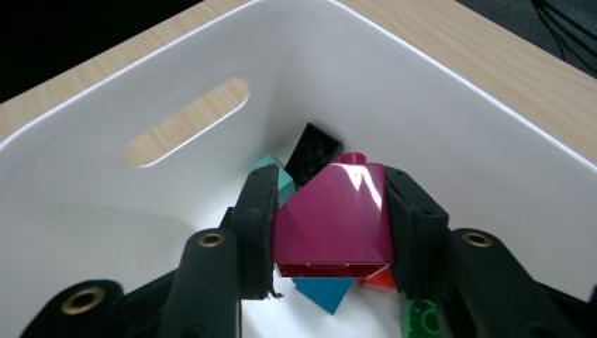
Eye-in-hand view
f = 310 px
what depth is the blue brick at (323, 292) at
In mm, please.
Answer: 194 mm
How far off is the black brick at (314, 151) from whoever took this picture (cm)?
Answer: 24.0 cm
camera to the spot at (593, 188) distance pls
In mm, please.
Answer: 105 mm
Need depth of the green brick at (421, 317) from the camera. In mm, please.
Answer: 190 mm
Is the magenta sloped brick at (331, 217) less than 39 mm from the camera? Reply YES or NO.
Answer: NO
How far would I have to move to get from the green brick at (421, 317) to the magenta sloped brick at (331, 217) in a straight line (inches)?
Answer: 5.7 in
